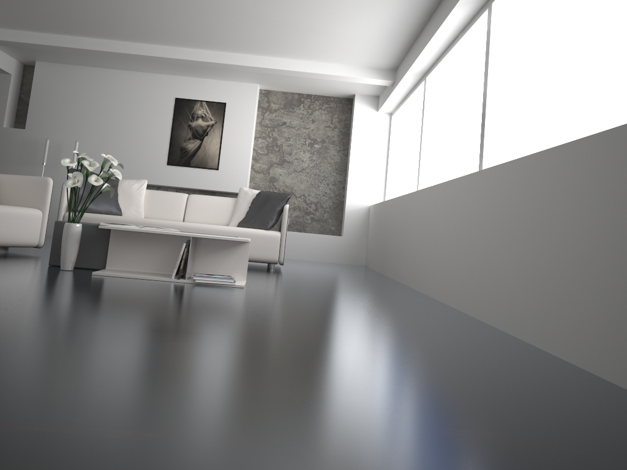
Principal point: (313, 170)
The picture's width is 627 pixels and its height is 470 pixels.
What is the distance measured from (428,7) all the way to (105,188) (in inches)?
124

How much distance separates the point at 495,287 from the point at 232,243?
1.81m

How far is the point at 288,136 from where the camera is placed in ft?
26.9

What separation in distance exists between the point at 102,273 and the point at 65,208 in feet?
7.02

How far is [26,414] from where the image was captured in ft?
3.40

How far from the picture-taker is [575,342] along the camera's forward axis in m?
2.03

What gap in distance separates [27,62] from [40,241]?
452 cm

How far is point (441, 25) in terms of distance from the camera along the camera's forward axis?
15.2 ft

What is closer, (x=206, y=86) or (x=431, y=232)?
(x=431, y=232)

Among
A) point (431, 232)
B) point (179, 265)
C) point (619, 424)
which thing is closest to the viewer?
point (619, 424)

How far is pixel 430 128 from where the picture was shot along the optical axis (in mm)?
5859

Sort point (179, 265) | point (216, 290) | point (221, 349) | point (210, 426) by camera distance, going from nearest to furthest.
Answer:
point (210, 426) → point (221, 349) → point (216, 290) → point (179, 265)

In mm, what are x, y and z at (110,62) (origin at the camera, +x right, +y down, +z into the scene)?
(-2857, -1516, 7589)

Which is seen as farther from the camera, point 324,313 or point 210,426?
point 324,313

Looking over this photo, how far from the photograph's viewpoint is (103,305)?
7.72 feet

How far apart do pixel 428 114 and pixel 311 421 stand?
5032 mm

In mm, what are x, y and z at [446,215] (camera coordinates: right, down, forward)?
(962, 325, 3913)

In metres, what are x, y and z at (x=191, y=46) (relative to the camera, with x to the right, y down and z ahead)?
(-1.47, -1.51, 6.54)

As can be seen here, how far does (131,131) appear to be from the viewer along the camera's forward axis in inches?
308

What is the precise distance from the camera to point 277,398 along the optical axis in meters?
1.28

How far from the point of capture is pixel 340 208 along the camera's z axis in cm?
810

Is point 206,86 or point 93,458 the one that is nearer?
point 93,458

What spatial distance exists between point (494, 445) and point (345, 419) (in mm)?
311
